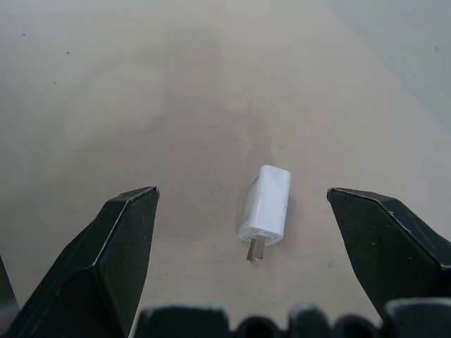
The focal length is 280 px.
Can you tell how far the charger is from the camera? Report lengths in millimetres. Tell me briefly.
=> 165 mm, roughly.
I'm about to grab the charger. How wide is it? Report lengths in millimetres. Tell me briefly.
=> Around 27 mm, I'd say.
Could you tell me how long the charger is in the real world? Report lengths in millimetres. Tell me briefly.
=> Approximately 57 mm.
